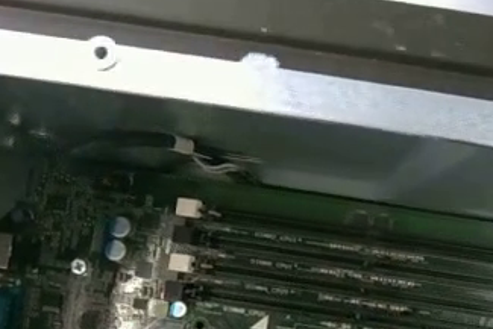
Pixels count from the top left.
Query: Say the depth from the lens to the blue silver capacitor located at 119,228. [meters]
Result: Around 0.227 meters.
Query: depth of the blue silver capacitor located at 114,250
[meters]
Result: Around 0.226 meters.
